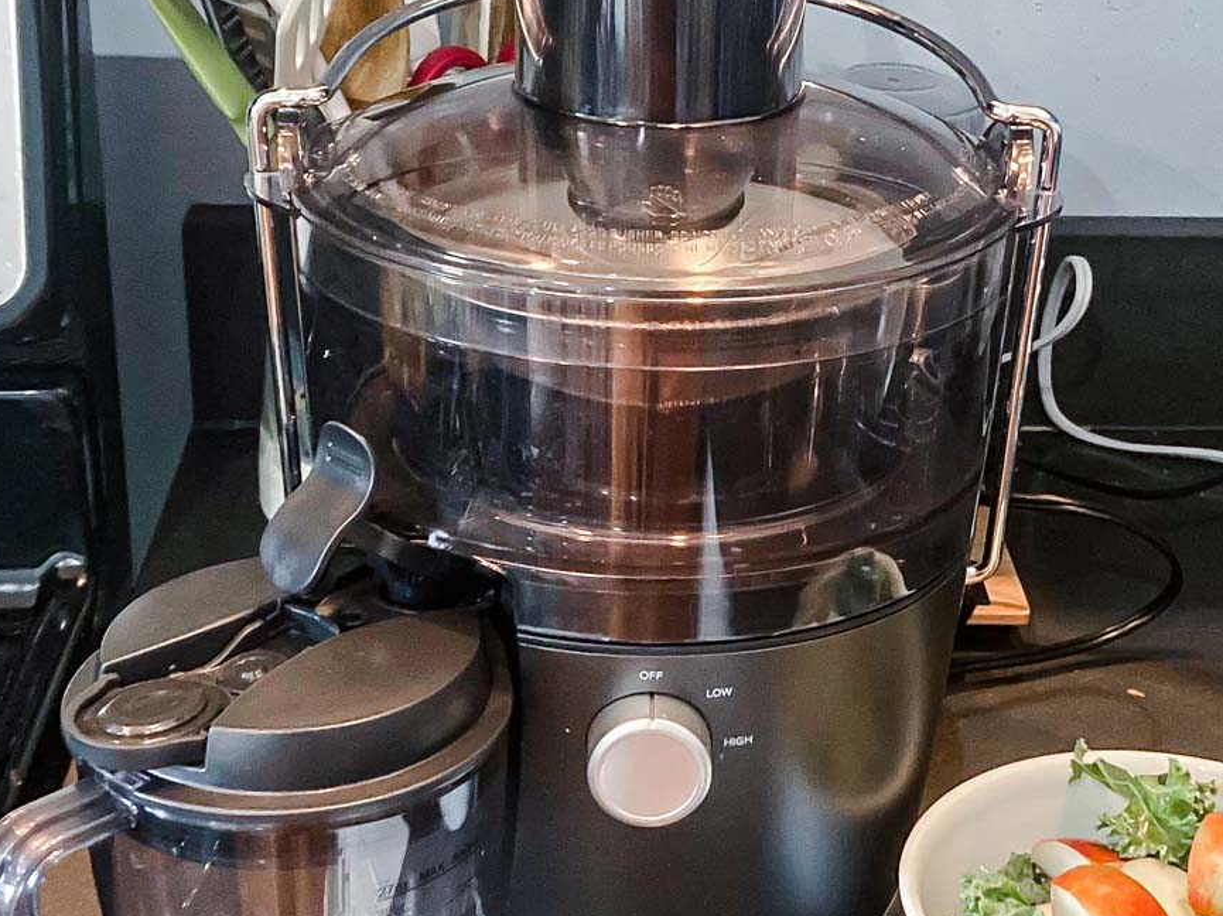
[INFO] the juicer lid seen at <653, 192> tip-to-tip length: 20.7 centimeters
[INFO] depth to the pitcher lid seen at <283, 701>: 67.6 centimeters
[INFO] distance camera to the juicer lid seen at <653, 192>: 73.9 centimeters
